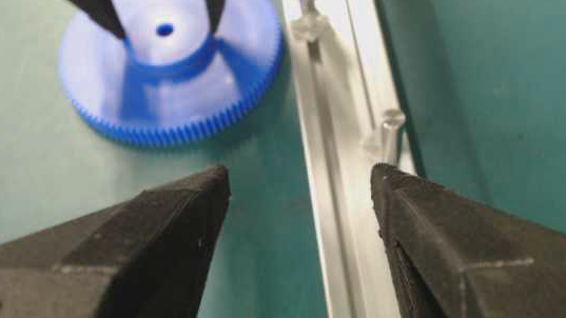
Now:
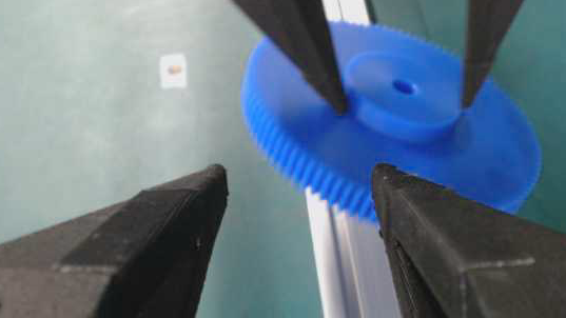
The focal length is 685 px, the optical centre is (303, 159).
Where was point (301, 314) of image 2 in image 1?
[306, 311]
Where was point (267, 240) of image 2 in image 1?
[271, 236]
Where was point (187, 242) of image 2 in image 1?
on the gripper
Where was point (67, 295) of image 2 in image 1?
on the gripper
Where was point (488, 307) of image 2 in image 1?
on the gripper
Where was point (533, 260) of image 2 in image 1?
on the gripper
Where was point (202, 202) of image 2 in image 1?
on the gripper
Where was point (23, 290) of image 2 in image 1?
on the gripper
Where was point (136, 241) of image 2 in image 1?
on the gripper
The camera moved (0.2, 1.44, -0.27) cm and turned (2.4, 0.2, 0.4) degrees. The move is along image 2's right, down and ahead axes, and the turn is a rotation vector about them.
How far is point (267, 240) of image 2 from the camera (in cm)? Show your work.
Same point in image 1: (271, 236)
Lens distortion: small
Corrected for the turn = (271, 236) rotated by (-2.4, -0.2, -0.4) degrees = (269, 265)
Parallax in y = 265 − 240 = 25 px
Pixels from centre = 265 − 159 = 106 px
Depth = (focal length × move down − pixels from centre × move ahead) ÷ parallax = (685 × 1.44 − 106 × (-0.27)) ÷ 25 = (986.4 − (-28.62)) ÷ 25 = 1015.02 ÷ 25 = 40.6 cm
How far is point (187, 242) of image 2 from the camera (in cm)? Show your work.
Same point in image 1: it moves with the camera, so can't triangulate
Depth ≈ 12.1 cm
